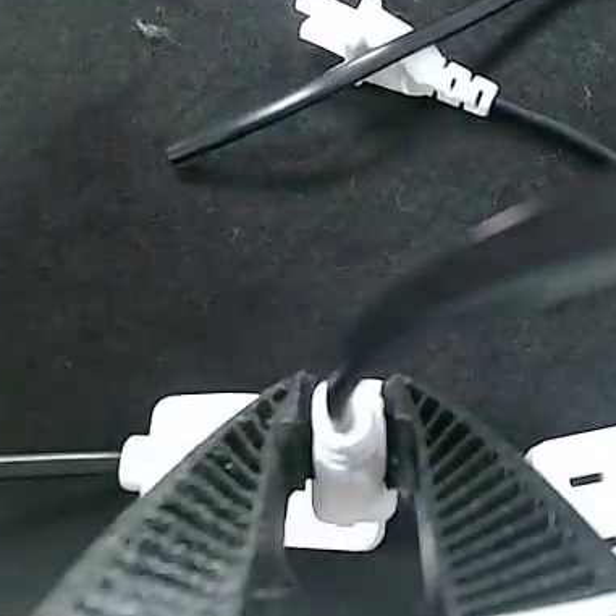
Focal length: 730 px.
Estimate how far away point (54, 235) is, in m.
0.188
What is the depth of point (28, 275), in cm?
18.6
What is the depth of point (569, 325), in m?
0.168
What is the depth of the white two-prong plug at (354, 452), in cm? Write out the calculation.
True size ≈ 1.2 cm
Edge pixels: (312, 454), (384, 451)
Apparent size = √((384 - 312)² + (454 - 451)²) = 72 px
Depth = focal length · true size / apparent size = 730 · 1.2 / 72 = 12.2 cm
